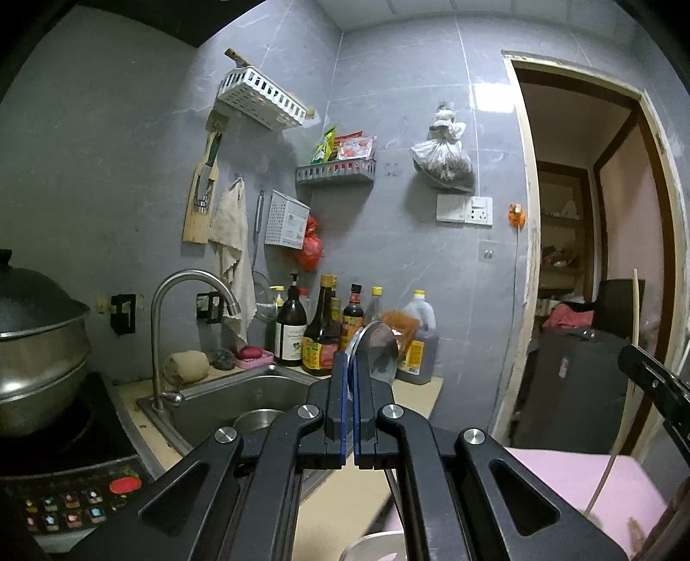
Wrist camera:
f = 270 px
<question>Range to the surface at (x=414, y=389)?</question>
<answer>64.4 cm.</answer>
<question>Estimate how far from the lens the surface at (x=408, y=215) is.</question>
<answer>78.7 cm.</answer>
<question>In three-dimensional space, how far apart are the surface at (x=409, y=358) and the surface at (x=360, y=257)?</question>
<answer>36.2 cm.</answer>
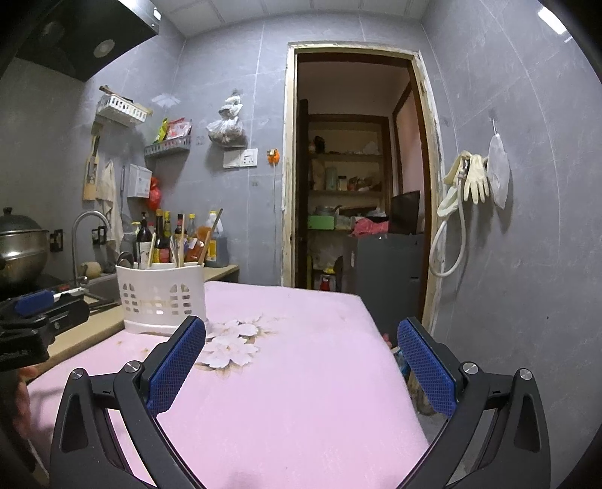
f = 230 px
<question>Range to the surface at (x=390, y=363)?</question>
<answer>28.9 cm.</answer>
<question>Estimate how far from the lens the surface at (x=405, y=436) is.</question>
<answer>15.5 cm.</answer>
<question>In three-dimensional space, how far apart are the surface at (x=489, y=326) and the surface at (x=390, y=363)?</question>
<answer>69.1 cm.</answer>
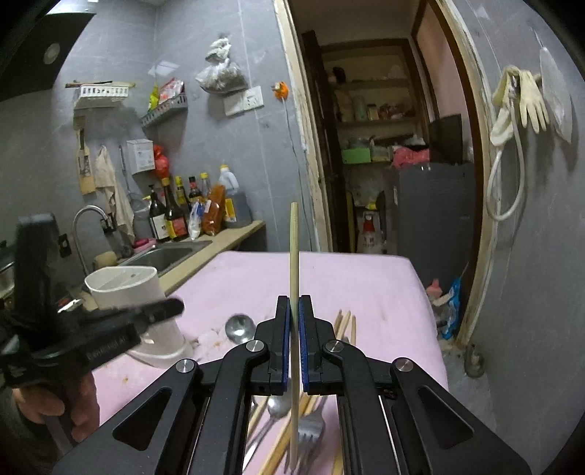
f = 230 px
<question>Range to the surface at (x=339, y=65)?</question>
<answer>159.2 cm.</answer>
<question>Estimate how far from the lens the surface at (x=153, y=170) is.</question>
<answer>90.7 cm.</answer>
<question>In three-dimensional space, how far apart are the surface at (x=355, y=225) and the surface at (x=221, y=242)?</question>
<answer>143.1 cm.</answer>
